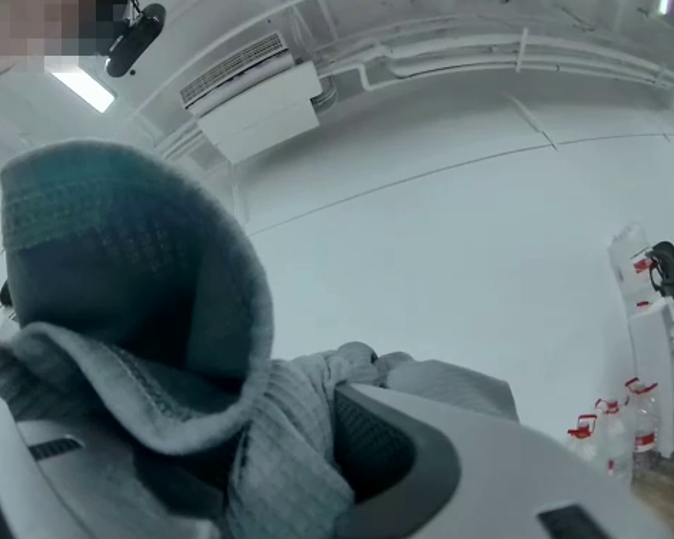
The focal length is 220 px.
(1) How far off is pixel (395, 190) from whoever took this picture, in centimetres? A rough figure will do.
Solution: 147
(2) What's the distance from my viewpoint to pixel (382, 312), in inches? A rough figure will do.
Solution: 48
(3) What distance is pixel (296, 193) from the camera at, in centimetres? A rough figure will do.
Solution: 169
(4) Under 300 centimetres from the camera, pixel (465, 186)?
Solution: Yep
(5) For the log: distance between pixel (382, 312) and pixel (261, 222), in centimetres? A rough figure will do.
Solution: 118
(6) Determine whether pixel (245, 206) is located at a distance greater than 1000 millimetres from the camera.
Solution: Yep
